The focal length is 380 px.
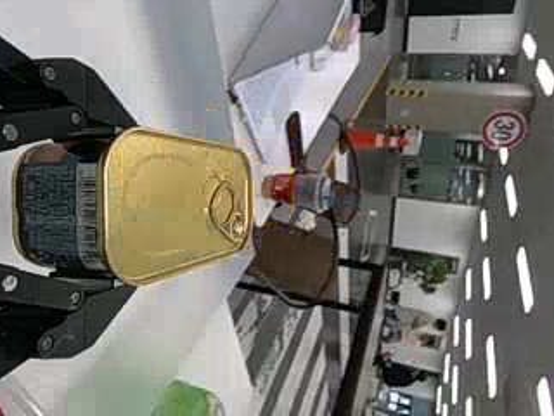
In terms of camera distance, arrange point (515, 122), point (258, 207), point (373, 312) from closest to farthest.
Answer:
point (258, 207) < point (373, 312) < point (515, 122)

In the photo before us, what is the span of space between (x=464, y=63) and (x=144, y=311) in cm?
1015.8

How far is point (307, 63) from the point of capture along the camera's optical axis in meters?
1.111

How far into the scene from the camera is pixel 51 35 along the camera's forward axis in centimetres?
28.7

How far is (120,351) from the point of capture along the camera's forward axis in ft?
1.240

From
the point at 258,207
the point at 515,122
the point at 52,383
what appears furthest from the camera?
the point at 515,122

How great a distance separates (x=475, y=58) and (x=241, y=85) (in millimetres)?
9683

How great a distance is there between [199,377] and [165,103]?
401mm

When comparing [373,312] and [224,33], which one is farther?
[373,312]

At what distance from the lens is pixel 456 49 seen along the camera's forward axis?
28.088ft

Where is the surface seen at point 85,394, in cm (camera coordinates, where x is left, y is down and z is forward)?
(17.6, 17.2, 35.3)

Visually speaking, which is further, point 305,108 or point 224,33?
point 305,108

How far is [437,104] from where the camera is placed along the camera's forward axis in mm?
6932

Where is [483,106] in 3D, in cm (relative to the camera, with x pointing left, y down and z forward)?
(-381.0, -187.1, 666.2)

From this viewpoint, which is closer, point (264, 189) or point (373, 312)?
point (264, 189)

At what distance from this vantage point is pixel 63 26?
0.965 ft

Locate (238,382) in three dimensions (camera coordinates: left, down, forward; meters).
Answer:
(0.071, 0.322, 0.695)

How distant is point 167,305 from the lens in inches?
16.30

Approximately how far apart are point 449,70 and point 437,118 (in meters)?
2.664

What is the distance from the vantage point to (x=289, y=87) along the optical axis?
1.013m

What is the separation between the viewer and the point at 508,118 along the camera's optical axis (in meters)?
4.049

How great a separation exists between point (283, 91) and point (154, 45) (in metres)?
0.641

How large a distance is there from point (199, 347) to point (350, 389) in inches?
33.48
